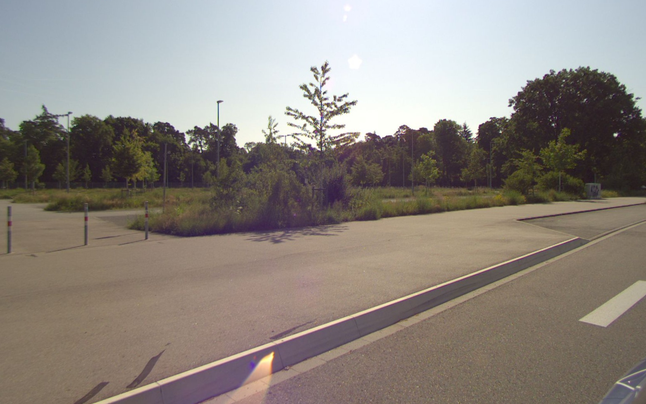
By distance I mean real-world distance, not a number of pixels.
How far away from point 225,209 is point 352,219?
5.64m

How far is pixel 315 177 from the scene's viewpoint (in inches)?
740

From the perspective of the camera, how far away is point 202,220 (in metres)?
11.7

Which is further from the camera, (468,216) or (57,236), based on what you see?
(468,216)

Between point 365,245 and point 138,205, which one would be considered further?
point 138,205

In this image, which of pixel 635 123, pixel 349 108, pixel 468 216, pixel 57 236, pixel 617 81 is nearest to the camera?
pixel 57 236

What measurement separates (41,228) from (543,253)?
15130mm

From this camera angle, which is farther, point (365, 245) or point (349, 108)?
point (349, 108)

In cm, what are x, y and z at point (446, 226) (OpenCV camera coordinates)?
(396, 74, 1346)

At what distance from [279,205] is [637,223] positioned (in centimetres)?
1338

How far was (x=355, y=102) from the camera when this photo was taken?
16.6 m

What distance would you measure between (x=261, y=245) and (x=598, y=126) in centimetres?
7063

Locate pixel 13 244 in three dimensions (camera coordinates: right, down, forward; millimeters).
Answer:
(-7693, 1023, 9835)

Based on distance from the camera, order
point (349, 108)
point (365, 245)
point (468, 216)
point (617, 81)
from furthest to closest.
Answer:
point (617, 81) → point (468, 216) → point (349, 108) → point (365, 245)

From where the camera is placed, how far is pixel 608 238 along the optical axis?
11.5 metres

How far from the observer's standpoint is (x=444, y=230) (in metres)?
12.2

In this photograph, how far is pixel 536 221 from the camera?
630 inches

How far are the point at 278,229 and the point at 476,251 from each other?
641 cm

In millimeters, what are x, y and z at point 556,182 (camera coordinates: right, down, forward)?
(22259, -1787, 40634)

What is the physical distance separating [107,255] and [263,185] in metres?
7.28

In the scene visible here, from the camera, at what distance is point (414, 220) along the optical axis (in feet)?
52.7

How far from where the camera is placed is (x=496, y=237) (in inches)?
407

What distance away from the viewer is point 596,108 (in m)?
62.0
